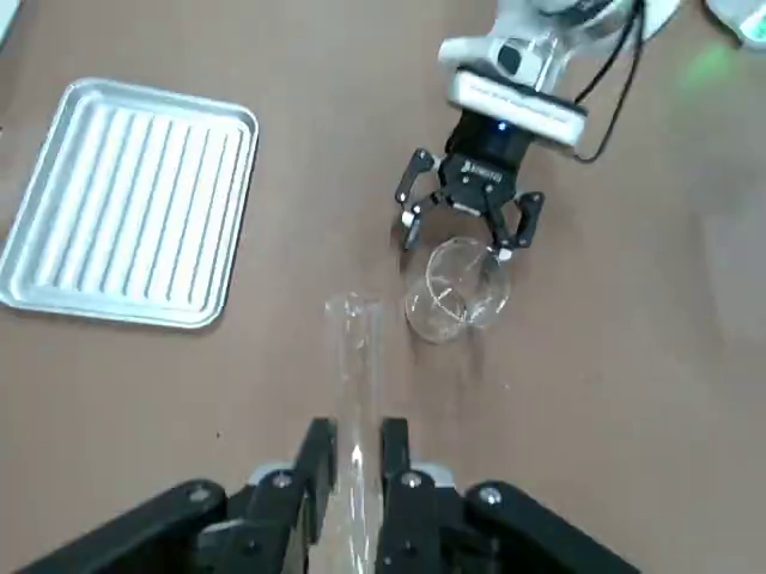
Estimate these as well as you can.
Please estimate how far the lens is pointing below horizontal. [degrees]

68 deg.

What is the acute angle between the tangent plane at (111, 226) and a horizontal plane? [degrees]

1 deg.

